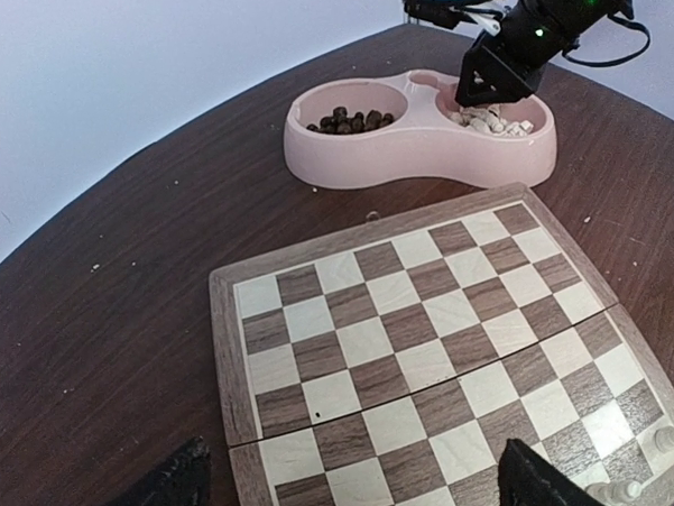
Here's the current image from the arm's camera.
Tell me if pixel (525, 417) is farther away than pixel (37, 153).
[A] No
[B] Yes
Answer:
[A]
Tell me if pixel (257, 82) is farther away than pixel (52, 141).
[A] No
[B] Yes
Answer:
[B]
Tell me if pixel (158, 93) is farther away than pixel (105, 39).
[A] Yes
[B] No
Answer:
[A]
Check: pixel (248, 228) nearer than 70 centimeters to camera?
[A] Yes
[B] No
Answer:
[A]
Quick check: how far is pixel (105, 39) from pixel (37, 153)?
[A] 29.2 centimeters
[B] 18.0 centimeters
Answer:
[B]
I want to know how far pixel (158, 93) is from pixel (525, 417).
[A] 112.0 centimeters
[B] 59.1 centimeters
[C] 31.2 centimeters
[D] 16.5 centimeters
Answer:
[B]
How far are pixel (248, 228) and pixel (52, 141) from each other?
[A] 59.0 centimeters
[B] 173.2 centimeters
[C] 101.1 centimeters
[D] 34.4 centimeters
Answer:
[D]
